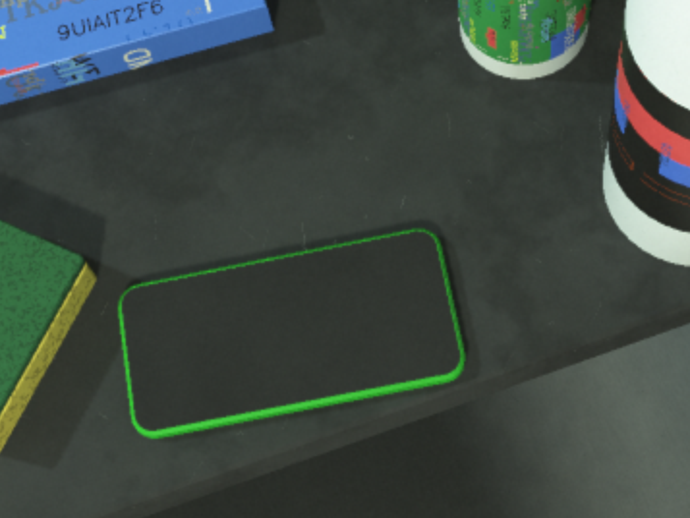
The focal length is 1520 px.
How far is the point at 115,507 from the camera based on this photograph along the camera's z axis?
71.1cm

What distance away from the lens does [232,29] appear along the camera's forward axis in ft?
2.572

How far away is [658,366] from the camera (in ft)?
5.225

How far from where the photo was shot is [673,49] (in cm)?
55.6

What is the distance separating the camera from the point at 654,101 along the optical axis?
23.66 inches
